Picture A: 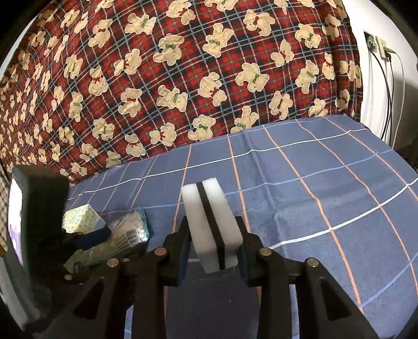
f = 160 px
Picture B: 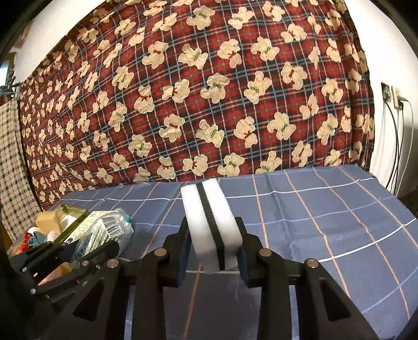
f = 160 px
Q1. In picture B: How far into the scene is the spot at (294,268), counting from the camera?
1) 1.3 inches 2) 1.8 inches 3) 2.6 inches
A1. 3

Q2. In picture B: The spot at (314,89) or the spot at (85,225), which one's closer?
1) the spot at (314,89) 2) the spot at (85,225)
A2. 2

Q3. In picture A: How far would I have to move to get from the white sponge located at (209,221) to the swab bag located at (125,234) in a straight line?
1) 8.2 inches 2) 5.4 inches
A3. 2

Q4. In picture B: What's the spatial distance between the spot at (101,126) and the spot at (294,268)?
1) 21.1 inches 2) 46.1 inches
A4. 1

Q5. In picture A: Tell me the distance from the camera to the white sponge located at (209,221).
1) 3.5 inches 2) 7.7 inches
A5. 1

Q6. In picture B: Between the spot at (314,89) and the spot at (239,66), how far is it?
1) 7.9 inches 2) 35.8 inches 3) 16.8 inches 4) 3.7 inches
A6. 1

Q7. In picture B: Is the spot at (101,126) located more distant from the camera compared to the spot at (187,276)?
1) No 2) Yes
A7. 2

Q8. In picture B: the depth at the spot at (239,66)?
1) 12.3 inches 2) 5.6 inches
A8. 1

